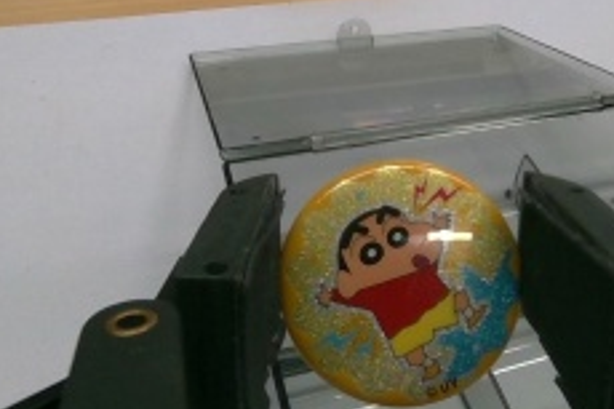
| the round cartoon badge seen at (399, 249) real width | 3.7 cm |
